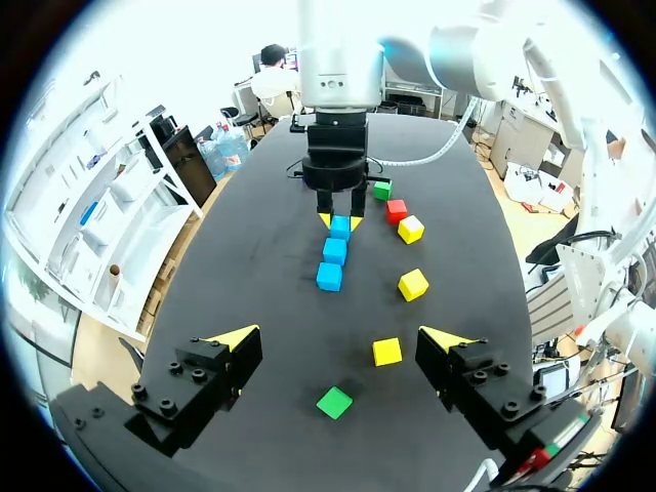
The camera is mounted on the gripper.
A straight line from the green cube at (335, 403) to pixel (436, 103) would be 307.3 centimeters long.
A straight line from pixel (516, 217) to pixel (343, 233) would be 173.3 centimeters long.
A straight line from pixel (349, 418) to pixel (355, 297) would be 17.5 centimeters long.
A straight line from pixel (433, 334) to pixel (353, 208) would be 25.6 centimeters long.
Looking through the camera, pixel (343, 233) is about 34.8 centimeters away.
